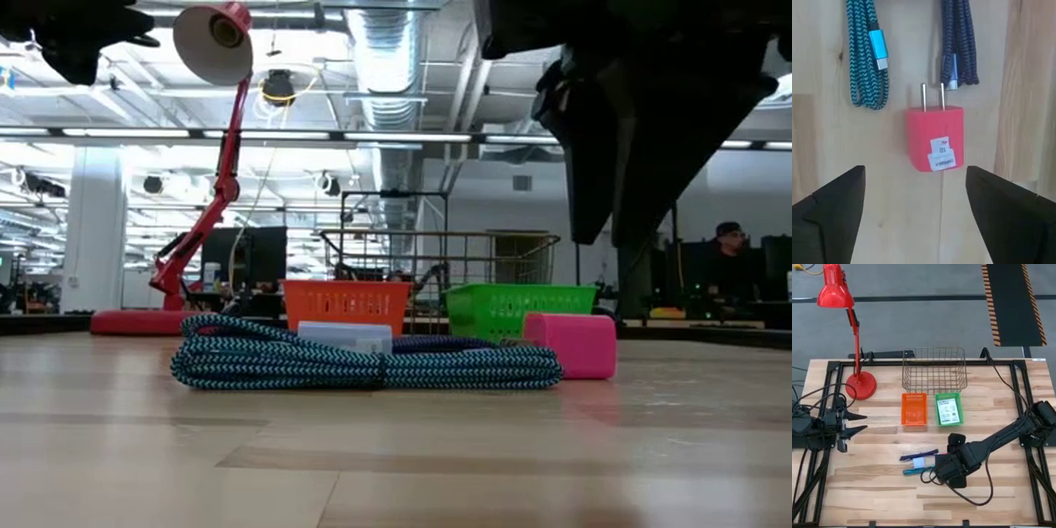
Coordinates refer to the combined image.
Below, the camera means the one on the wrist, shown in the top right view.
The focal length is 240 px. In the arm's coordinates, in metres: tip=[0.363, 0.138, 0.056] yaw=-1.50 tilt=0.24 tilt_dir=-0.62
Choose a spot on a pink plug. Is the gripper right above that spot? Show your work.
Pink plug: at (935, 137)
Spot straight below the gripper: (894, 142)
Error right in the image ≈ 0.020 m
Error up in the image ≈ 0.010 m
Image right, in the arm's axes = (cos(yaw), sin(yaw)) = (cos(-1.50), sin(-1.50)) = (0.071, -0.997)
Image up, in the arm's axes = (-sin(yaw), cos(yaw)) = (0.997, 0.071)
Move = error right × image right + error up × image up = 0.020 × (0.071, -0.997) + 0.010 × (0.997, 0.071) = (0.011, -0.019) m
Goal = tip + move = (0.363, 0.138) + (0.011, -0.019) = (0.374, 0.119) m
Distance to move = √(0.011² + (-0.019)²) = 0.022 m
Lined up (within 0.02 m)? 0.022 ≥ 0.02, so no
